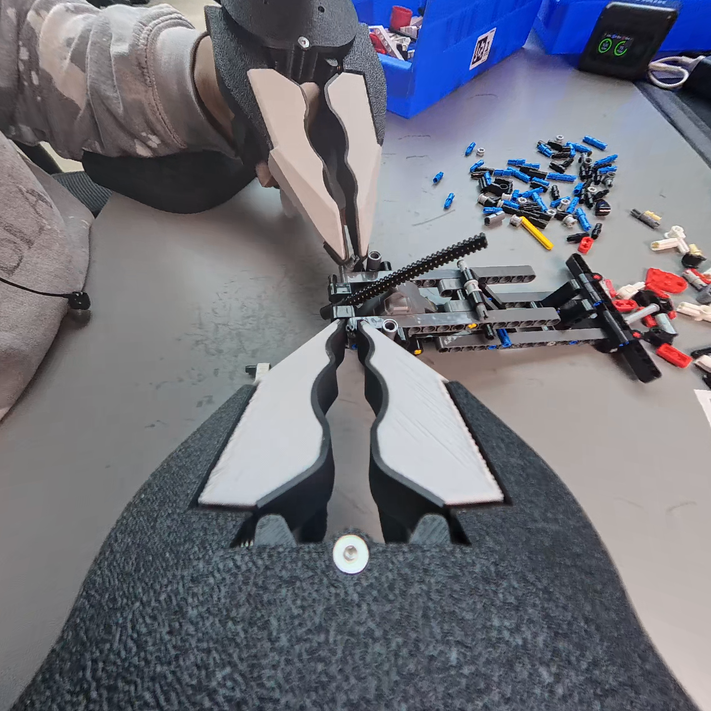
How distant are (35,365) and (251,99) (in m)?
0.218

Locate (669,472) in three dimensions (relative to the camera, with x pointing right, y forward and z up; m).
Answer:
(0.169, 0.167, -0.063)

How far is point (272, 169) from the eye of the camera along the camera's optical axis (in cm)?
16.4

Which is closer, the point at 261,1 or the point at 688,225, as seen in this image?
the point at 261,1

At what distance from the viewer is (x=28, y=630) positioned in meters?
0.143

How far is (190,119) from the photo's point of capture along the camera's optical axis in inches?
9.50

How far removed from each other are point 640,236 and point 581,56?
318 millimetres

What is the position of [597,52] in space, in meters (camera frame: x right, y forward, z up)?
(0.296, 0.380, 0.371)

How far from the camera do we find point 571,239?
0.251m

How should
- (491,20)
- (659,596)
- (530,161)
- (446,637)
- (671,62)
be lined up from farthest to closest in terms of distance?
(671,62)
(491,20)
(530,161)
(659,596)
(446,637)

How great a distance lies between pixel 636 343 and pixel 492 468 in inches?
7.27

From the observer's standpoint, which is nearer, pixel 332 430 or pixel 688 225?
pixel 332 430

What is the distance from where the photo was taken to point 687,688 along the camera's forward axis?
127 mm

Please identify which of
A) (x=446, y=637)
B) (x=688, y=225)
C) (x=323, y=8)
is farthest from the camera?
(x=688, y=225)

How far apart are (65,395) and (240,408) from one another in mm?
195

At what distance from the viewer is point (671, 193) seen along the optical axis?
278 millimetres

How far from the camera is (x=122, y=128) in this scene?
0.260 metres

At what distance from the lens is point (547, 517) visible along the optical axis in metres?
0.061

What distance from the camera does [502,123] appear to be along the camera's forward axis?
347mm

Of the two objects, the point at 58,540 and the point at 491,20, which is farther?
the point at 491,20

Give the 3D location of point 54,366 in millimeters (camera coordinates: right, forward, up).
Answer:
(-208, 213, -8)

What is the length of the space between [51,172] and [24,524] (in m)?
0.611
